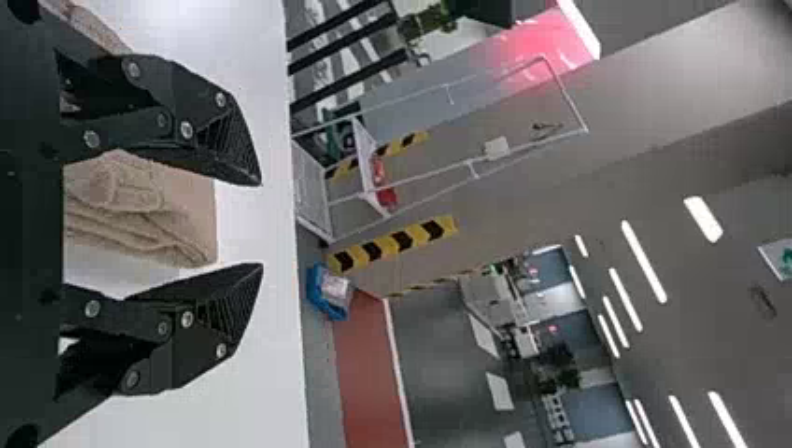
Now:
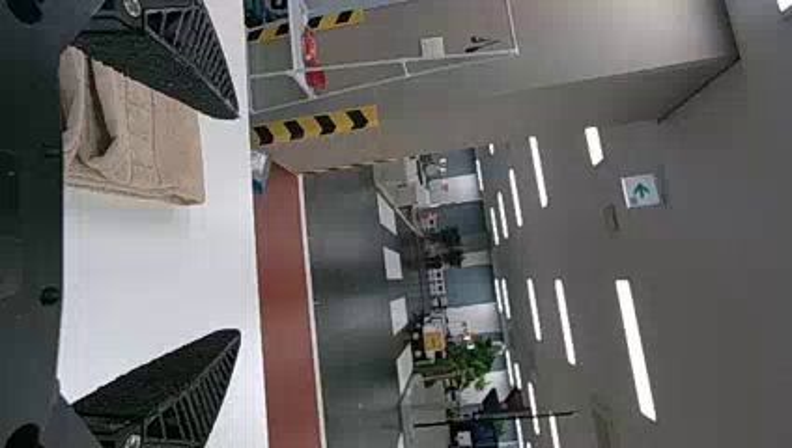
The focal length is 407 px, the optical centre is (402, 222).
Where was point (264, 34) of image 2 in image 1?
[339, 171]
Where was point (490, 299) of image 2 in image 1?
[627, 427]
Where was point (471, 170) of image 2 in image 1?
[567, 278]
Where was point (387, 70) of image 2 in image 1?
[455, 175]
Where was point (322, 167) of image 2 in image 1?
[406, 286]
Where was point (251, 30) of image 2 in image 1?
[327, 167]
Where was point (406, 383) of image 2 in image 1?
out of view
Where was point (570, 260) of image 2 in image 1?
[720, 363]
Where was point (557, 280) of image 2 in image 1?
[711, 393]
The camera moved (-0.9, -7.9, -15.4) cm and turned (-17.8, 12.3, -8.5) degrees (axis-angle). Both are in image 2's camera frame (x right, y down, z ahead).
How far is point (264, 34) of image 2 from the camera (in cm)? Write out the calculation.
In image 1: (339, 171)
Lens distortion: small
Without the rotation = (339, 171) rotated by (17.8, -12.3, 8.5) degrees = (253, 7)
Shift in y = 7 - 34 = -27 px
Pixels from centre = 7 - 222 = -215 px
Depth = (focal length * move down - pixels from centre * move ahead) / shift = (407 * (-7.9) - (-215) * (-15.4)) / (-27) = (-3215.3 - 3311) / (-27) = -6526.3 / (-27) = 241.7 cm
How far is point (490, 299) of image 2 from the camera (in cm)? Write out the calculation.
In image 1: (627, 427)
Lens distortion: small
Without the rotation = (627, 427) rotated by (17.8, -12.3, 8.5) degrees = (490, 296)
Shift in y = 296 - 299 = -3 px, too small to triangulate
Depth ≈ 1100.6 cm
